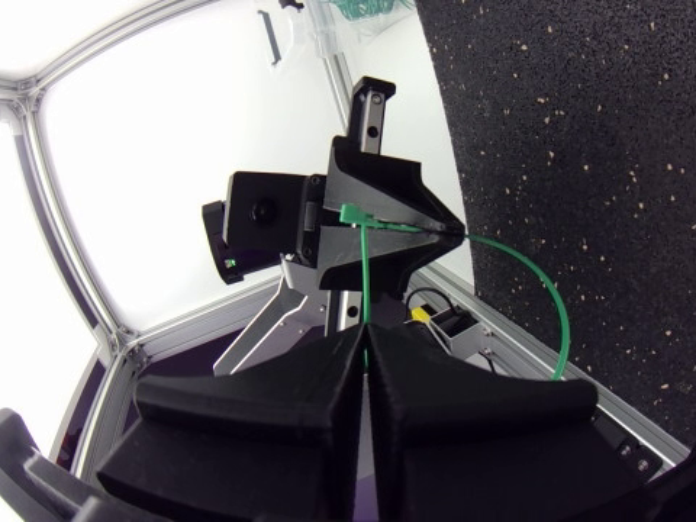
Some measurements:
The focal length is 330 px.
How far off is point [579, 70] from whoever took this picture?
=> 17.2 cm
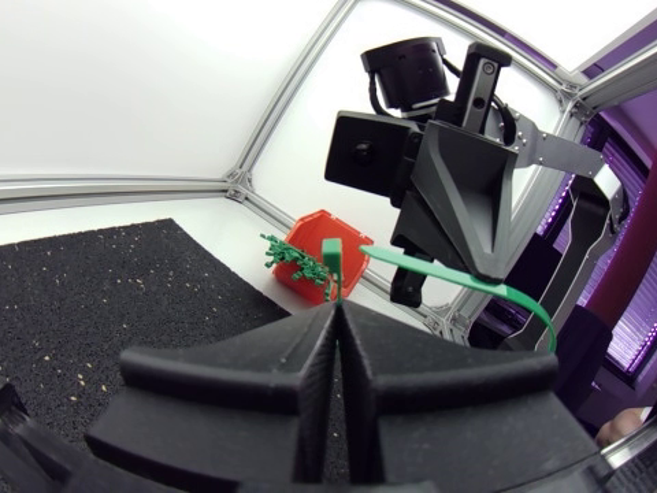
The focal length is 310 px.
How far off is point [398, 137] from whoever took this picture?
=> 19.3 cm
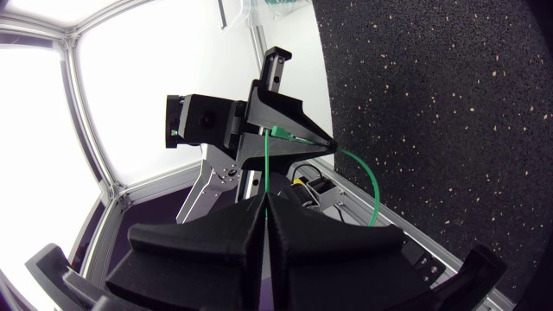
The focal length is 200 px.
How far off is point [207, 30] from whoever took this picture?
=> 61.3 cm
